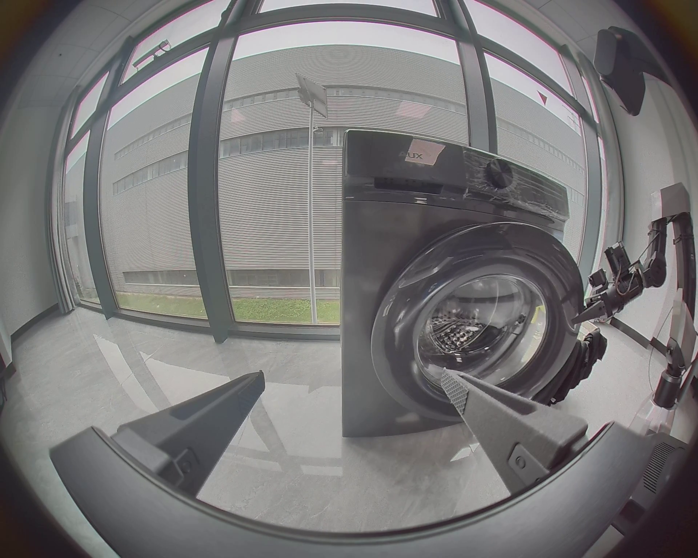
The surface at (221, 303) has a depth from the camera of thirty-eight inches.
The surface at (494, 363) appears at a camera distance of fifteen inches.
Measured point to point, the surface at (202, 322) and the surface at (450, 118) are seventy-seven inches apart.
From the viewpoint of this photo, the surface at (437, 369) is seventeen inches away.
The segment joining the surface at (221, 303) and the surface at (371, 189) has a length of forty-two inches.
In terms of distance to the camera, between the surface at (371, 189) and the surface at (202, 172) the larger belongs to the surface at (202, 172).
